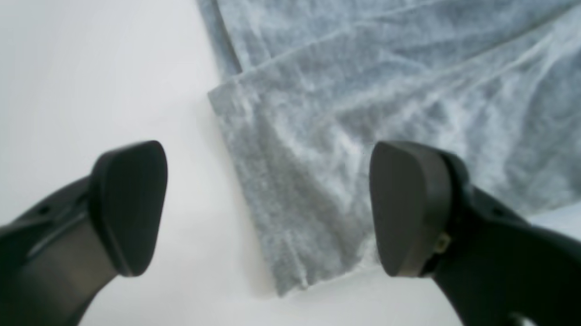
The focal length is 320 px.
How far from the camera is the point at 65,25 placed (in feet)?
0.83

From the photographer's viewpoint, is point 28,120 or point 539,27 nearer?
point 539,27

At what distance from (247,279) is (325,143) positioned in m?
0.10

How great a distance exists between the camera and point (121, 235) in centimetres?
7.8

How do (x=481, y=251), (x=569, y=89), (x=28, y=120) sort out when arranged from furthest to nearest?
(x=28, y=120), (x=569, y=89), (x=481, y=251)

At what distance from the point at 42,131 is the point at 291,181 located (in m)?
0.22

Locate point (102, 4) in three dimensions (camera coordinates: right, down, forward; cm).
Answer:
(-14.6, -12.3, 24.5)

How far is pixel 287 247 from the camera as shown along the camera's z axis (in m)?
0.20

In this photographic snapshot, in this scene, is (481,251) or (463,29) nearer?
(481,251)

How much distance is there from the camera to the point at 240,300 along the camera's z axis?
201mm

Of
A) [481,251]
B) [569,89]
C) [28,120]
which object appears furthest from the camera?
[28,120]

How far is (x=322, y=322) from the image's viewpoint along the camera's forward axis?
0.19 metres

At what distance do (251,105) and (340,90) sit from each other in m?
0.06

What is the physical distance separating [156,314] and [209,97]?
0.516 feet

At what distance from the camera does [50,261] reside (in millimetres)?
61

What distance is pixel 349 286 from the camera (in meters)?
0.19

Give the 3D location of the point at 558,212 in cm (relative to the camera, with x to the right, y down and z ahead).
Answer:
(14.1, 2.7, 17.1)

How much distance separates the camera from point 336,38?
200mm

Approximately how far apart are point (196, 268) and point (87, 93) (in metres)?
0.16

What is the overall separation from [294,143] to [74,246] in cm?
14.7

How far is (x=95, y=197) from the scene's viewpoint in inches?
2.81

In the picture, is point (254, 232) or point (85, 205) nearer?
point (85, 205)

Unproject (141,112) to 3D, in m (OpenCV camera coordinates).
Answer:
(-0.110, -0.037, 0.230)
